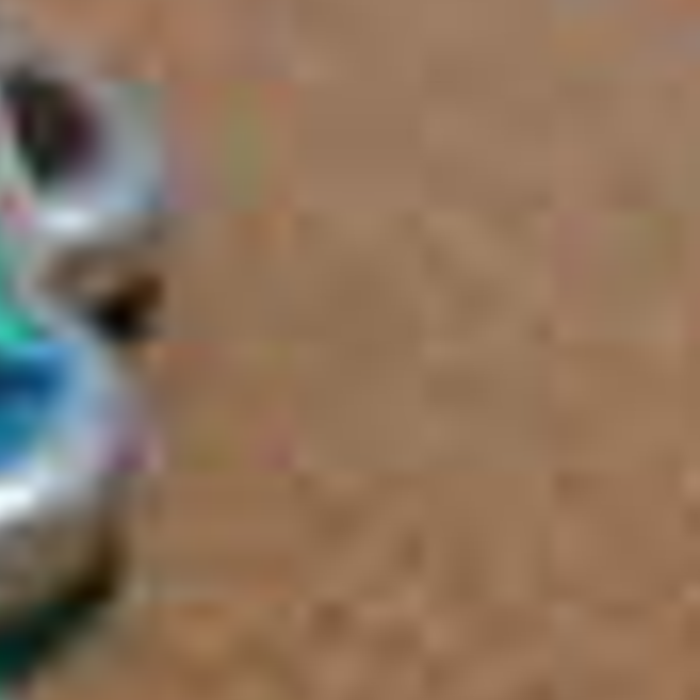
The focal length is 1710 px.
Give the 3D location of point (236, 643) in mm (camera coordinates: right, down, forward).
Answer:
(-20, 52, 309)

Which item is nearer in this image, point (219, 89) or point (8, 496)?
point (8, 496)

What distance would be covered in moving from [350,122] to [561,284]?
76 mm

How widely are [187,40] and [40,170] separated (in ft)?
0.423

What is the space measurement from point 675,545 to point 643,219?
0.360 ft

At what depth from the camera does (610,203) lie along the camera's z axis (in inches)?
16.81

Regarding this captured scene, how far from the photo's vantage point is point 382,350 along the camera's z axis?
0.373 m

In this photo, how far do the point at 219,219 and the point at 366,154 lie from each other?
0.159ft

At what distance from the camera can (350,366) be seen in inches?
14.46

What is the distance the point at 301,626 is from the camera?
12.35 inches

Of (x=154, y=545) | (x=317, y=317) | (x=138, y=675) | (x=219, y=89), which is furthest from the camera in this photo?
(x=219, y=89)

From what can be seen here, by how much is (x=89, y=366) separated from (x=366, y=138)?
15.2cm

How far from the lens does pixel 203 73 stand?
44.4cm

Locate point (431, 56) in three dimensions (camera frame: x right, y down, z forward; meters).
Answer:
(0.022, -0.081, 0.468)

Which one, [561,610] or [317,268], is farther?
[317,268]

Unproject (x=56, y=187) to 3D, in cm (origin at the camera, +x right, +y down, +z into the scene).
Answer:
(-5.6, -3.2, 33.5)

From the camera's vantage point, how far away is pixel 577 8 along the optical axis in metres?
0.501

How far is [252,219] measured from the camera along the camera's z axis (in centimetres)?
40.1

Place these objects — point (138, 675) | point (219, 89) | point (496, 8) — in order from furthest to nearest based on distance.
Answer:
point (496, 8)
point (219, 89)
point (138, 675)

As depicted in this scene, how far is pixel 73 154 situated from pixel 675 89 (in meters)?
0.200

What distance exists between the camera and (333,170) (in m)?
0.420

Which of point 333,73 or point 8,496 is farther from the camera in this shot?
point 333,73

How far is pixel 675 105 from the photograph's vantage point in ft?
1.532
